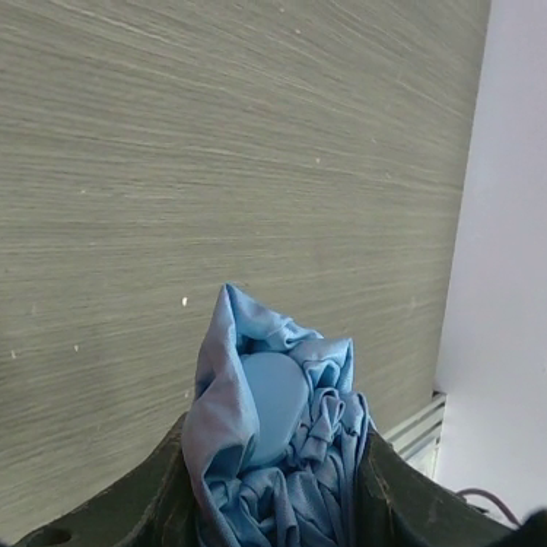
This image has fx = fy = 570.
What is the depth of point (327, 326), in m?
0.51
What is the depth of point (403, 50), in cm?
52.8
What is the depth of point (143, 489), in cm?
9.3
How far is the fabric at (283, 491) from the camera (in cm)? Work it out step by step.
Actual size: about 2.5 cm
Opposite edges: (193, 491), (352, 491)
Size in the image = 352 - 193 = 159 px
Depth = focal length * actual size / size in the image = 570 * 2.5 / 159 = 9.0 cm
